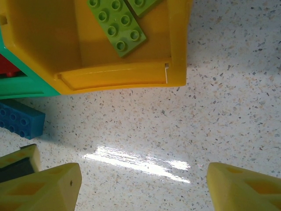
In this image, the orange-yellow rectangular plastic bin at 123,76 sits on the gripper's left.
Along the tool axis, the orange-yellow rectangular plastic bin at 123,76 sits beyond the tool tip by 7 cm.
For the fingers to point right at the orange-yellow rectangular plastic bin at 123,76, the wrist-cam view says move up.
